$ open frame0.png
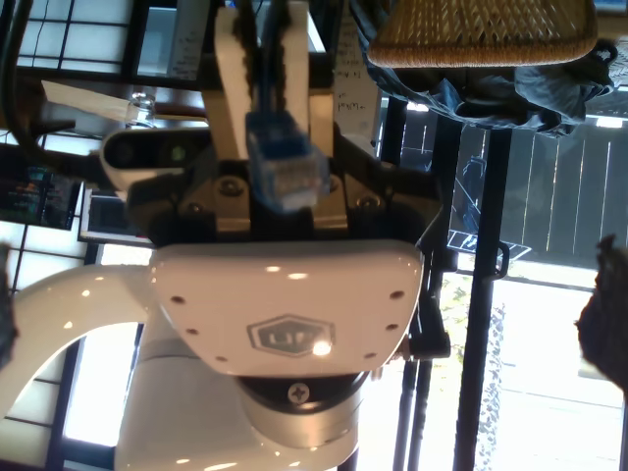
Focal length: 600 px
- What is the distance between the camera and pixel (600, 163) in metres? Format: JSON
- {"answer_m": 3.45}
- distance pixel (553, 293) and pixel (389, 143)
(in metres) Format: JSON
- {"answer_m": 1.34}
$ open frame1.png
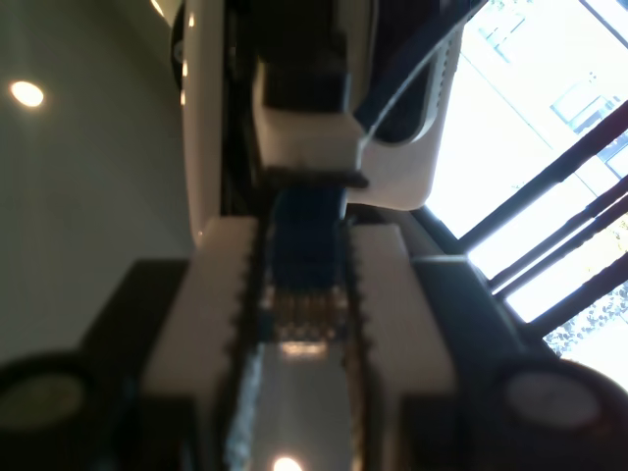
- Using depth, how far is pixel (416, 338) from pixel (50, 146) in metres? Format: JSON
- {"answer_m": 2.23}
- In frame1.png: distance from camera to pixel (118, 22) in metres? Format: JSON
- {"answer_m": 2.32}
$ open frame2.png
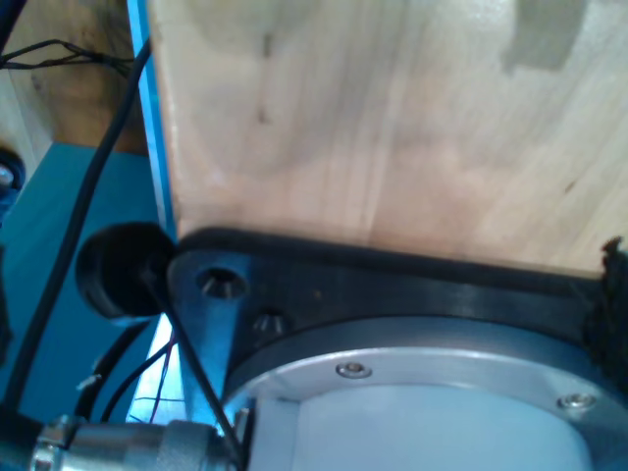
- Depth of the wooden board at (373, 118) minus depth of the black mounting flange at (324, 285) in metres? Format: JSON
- {"answer_m": -0.03}
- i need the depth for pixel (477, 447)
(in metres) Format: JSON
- {"answer_m": 0.13}
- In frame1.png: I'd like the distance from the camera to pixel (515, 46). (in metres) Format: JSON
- {"answer_m": 2.47}
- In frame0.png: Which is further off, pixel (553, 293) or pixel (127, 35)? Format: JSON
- {"answer": "pixel (553, 293)"}
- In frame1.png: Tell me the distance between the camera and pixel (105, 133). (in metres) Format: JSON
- {"answer_m": 2.20}
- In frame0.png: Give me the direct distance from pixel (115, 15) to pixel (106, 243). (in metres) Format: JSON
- {"answer_m": 1.03}
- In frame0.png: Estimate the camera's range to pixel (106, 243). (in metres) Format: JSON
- {"answer_m": 2.36}
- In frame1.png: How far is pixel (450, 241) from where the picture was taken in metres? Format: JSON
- {"answer_m": 2.59}
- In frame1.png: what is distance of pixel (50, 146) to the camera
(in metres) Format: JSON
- {"answer_m": 2.08}
